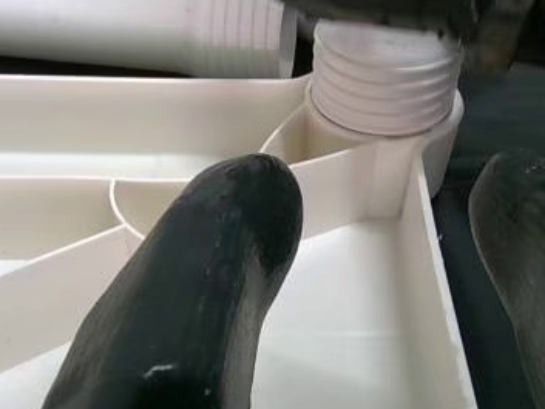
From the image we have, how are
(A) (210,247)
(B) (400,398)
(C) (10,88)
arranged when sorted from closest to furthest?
(A) (210,247) < (B) (400,398) < (C) (10,88)

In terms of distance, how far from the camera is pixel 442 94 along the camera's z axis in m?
0.203

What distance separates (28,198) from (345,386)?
0.368 feet

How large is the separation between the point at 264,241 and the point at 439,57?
0.132 meters

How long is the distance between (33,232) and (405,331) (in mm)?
120

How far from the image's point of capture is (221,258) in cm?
6.9

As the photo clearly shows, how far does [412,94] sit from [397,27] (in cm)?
4.0

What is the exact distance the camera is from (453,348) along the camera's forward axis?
156 millimetres

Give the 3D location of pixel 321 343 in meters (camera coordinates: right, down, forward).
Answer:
(0.015, 0.040, 0.184)

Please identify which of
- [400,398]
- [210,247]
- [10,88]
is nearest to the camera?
[210,247]

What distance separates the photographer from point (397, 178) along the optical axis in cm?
21.4

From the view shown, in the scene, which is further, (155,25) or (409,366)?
(155,25)

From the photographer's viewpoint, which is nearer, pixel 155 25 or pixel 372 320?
pixel 372 320

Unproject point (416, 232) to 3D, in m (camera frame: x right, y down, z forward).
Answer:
(0.046, 0.009, 0.199)

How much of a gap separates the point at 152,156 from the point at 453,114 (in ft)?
0.390

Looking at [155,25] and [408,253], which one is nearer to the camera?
[408,253]

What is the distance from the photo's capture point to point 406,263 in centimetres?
20.1

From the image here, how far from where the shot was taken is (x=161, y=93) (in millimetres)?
242

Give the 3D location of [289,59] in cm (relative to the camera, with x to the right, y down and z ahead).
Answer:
(0.8, -6.4, 27.2)

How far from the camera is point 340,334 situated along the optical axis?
0.612 feet

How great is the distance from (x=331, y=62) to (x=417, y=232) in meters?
0.062

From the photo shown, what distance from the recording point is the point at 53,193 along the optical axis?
20.1 cm

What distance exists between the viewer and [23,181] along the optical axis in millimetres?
200
